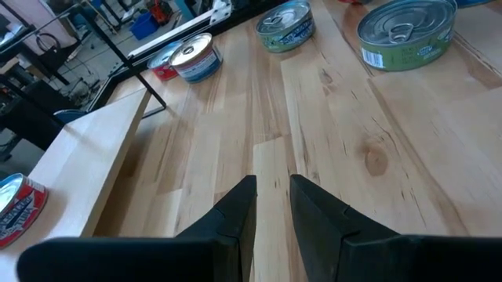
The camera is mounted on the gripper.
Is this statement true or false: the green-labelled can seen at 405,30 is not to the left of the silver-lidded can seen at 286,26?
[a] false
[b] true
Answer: b
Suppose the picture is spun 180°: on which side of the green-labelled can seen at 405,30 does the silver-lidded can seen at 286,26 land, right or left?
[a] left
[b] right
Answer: b
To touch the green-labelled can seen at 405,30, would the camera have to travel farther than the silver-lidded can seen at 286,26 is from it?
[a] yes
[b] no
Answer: b
